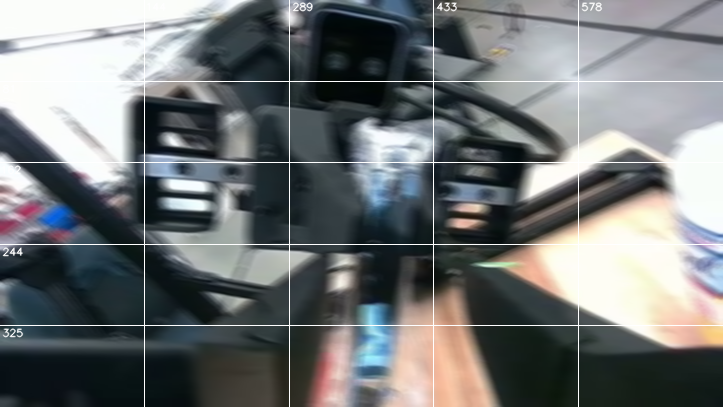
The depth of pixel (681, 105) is 185 cm.
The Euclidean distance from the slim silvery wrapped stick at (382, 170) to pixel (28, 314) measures 201 cm.
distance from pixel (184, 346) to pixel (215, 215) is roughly 15 cm
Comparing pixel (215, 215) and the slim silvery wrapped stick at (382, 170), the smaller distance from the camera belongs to the slim silvery wrapped stick at (382, 170).
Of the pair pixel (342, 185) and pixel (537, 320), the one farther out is pixel (342, 185).
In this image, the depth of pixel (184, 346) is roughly 4 cm.
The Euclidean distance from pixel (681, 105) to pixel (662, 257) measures 198 cm.
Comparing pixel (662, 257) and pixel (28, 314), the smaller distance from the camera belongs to pixel (662, 257).
